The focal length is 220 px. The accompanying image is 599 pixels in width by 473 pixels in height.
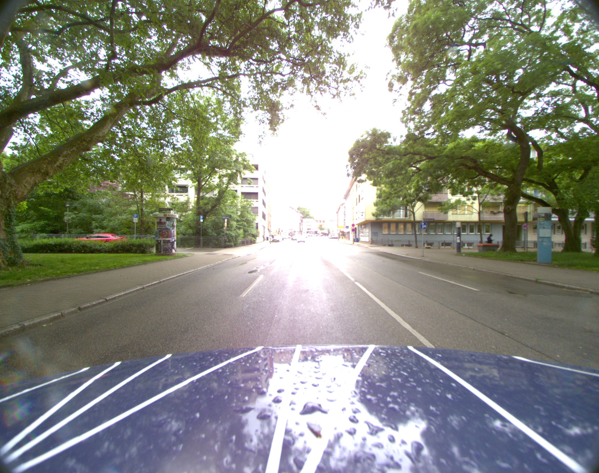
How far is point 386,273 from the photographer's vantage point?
363 inches

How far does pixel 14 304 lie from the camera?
198 inches

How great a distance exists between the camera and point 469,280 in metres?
8.43

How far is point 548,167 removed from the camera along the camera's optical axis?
14890mm

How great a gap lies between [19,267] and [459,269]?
18088 mm

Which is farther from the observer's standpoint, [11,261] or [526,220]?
[526,220]

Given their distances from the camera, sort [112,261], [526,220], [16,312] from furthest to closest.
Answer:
[526,220]
[112,261]
[16,312]

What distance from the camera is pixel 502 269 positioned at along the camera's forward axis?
10.2 m

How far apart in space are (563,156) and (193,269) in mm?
25680

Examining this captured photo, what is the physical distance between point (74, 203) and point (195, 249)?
15993mm

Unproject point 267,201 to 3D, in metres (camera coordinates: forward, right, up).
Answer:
(62.69, -9.41, 10.16)

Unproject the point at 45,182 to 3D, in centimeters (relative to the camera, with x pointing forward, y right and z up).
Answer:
(832, -973, 205)

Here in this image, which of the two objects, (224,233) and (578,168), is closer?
(578,168)

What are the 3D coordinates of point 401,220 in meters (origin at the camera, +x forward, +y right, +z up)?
(33.59, 15.88, 2.43)

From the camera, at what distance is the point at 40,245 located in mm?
15719

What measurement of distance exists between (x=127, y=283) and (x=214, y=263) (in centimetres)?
527

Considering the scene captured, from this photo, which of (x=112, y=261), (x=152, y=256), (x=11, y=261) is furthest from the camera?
(x=152, y=256)

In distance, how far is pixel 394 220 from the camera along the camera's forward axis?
33555mm

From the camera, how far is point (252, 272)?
9.88m

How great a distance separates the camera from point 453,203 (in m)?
27.9

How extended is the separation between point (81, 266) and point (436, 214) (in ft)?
127

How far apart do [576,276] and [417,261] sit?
21.5ft

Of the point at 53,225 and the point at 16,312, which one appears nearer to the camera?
the point at 16,312
